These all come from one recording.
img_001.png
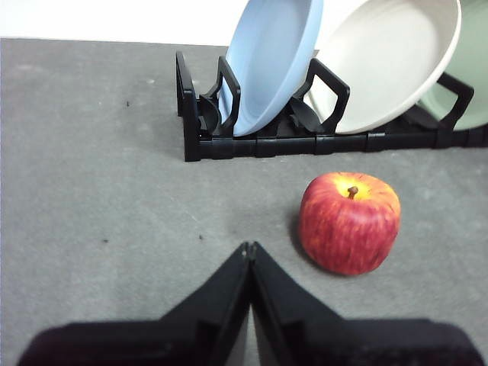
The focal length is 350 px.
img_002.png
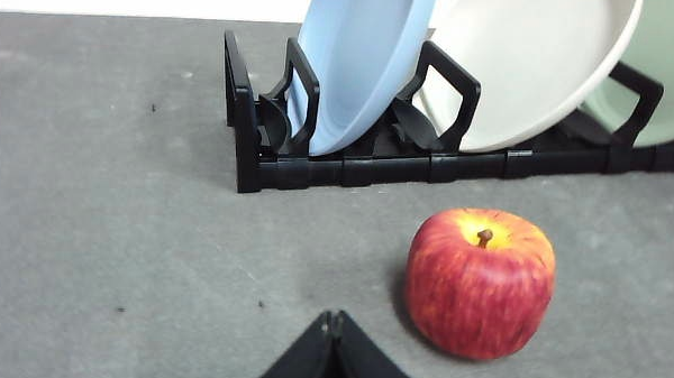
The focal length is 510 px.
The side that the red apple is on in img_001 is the right.
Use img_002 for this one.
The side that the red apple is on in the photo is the right.
